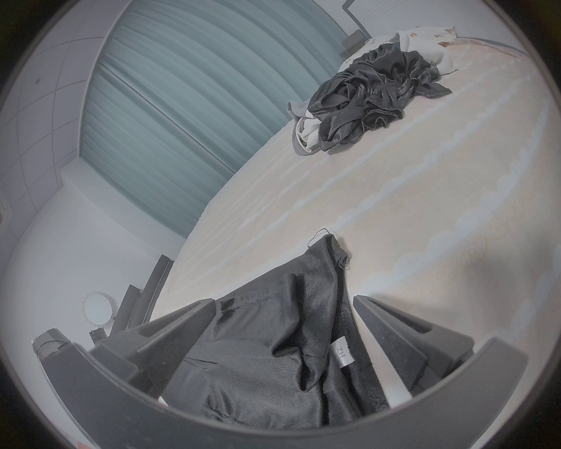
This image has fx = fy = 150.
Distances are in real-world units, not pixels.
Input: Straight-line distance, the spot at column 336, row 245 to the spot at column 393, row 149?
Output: Roughly 14.4 cm
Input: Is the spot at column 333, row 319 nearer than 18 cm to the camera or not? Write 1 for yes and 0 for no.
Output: 1
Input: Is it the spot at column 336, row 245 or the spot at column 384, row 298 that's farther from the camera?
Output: The spot at column 336, row 245
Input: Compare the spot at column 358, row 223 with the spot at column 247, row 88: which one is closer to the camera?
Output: The spot at column 358, row 223
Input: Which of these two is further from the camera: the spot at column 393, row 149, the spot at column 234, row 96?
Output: The spot at column 234, row 96
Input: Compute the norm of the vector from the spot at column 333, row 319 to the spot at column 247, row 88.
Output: Roughly 158.9 cm
